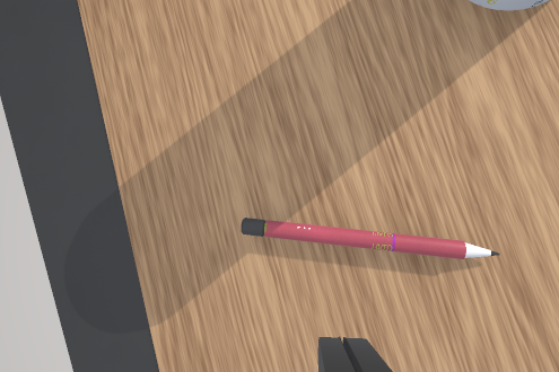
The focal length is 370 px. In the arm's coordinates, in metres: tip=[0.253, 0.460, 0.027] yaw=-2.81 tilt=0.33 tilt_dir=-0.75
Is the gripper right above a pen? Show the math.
Pen: pixel (364, 239)
Spot straight below the gripper: (334, 303)
Offset right in the picture: about 0.013 m
Offset up in the picture: about 0.032 m
Picture right, in the arm's axes = (cos(yaw), sin(yaw)) = (cos(-2.81), sin(-2.81)) = (-0.946, -0.326)
Picture up, in the arm's axes = (-sin(yaw), cos(yaw)) = (0.326, -0.946)
Move = offset right * picture right + offset up * picture up = 0.013 * (-0.946, -0.326) + 0.032 * (0.326, -0.946) = (-0.002, -0.035) m
New position = tip + move = (0.253, 0.460) + (-0.002, -0.035) = (0.251, 0.425) m
Length of the move = sqrt((-0.002)^2 + (-0.035)^2) = 0.035 m
Lined up (within 0.02 m)? 0.035 >= 0.02, so no
